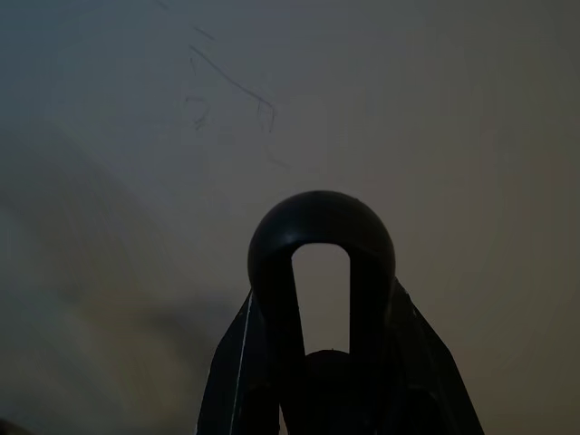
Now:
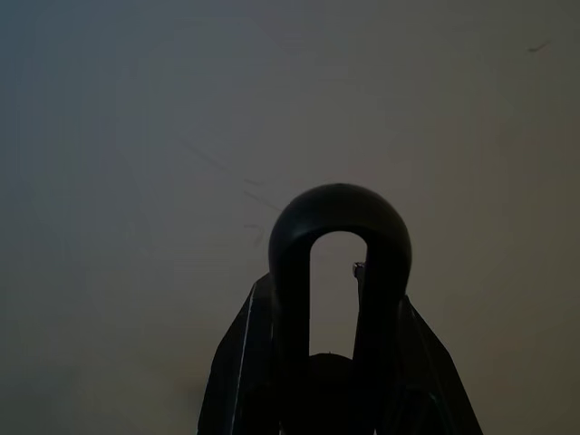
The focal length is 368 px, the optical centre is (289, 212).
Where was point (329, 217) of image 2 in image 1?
on the gripper
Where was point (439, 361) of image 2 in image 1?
on the gripper
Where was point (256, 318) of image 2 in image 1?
on the gripper
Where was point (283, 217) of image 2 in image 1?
on the gripper
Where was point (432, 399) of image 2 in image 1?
on the gripper
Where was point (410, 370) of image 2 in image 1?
on the gripper
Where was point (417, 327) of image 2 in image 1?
on the gripper
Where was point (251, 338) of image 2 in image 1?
on the gripper
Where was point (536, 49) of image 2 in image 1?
out of view
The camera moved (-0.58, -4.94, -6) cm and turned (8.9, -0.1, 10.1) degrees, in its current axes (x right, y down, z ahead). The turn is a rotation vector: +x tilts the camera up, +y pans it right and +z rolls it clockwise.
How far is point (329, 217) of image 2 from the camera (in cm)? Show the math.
Same point in image 1: it moves with the camera, so can't triangulate
Depth ~ 6.3 cm
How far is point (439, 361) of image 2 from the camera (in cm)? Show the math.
Same point in image 1: it moves with the camera, so can't triangulate
Depth ~ 7.3 cm
